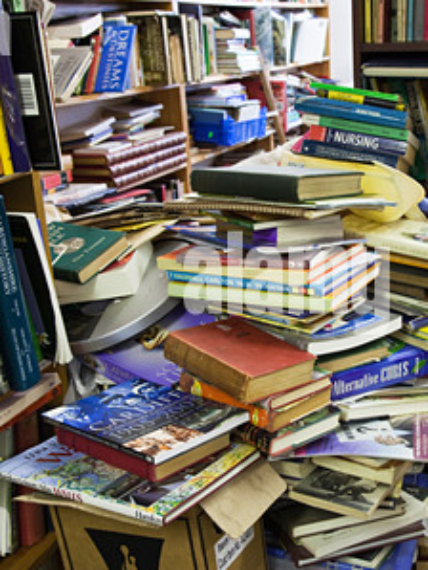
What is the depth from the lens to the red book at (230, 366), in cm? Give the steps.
Edges: (180, 329), (295, 388)
Actual size across the line of sight ≈ 22.9 cm
Size in the image = √((295 - 180)² + (388 - 329)²) = 129 px
Focal length ≈ 760 px
Distance = focal length · actual size / size in the image = 760 · 22.9 / 129 = 134.9 cm
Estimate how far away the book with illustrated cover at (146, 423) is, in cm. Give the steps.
Edges: (45, 413), (247, 420)
Actual size across the line of sight ≈ 34.9 cm
Size in the image = √((247 - 45)² + (420 - 413)²) = 202 px
Distance = focal length · actual size / size in the image = 760 · 34.9 / 202 = 131.3 cm
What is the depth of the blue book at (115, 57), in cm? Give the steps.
Edges: (121, 20), (111, 93)
Actual size across the line of sight ≈ 26.8 cm
Size in the image = √((121 - 111)² + (93 - 20)²) = 74 px
Distance = focal length · actual size / size in the image = 760 · 26.8 / 74 = 275.2 cm
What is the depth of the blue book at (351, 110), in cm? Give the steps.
Edges: (295, 103), (407, 119)
Actual size across the line of sight ≈ 26.1 cm
Size in the image = √((407 - 295)² + (119 - 103)²) = 113 px
Distance = focal length · actual size / size in the image = 760 · 26.1 / 113 = 175.5 cm
